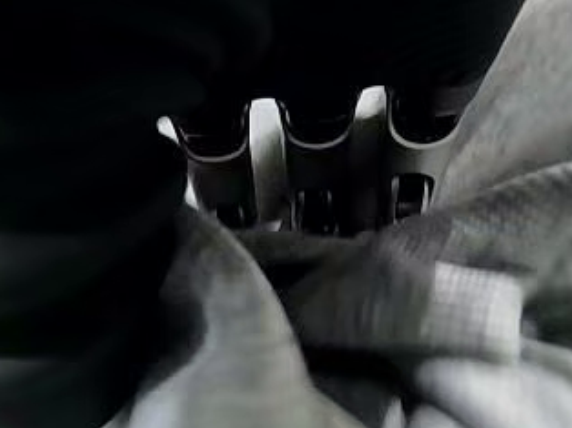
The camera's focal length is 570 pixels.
the point at (30, 357) compared to the point at (297, 146), nearer: point at (30, 357)
the point at (250, 397) or the point at (325, 172) farther away: point at (325, 172)
the point at (175, 90) depth (from camera) (centimetres): 7
range to the point at (86, 168) (centimetres): 7
camera-to-point at (303, 201) distance (centimetres): 11
the point at (297, 146)–the point at (30, 357) distance (centimetres): 6
the point at (303, 201) to the point at (325, 172) dist (centimetres): 1
distance from the point at (175, 90) to the point at (250, 397) (centimetres): 5
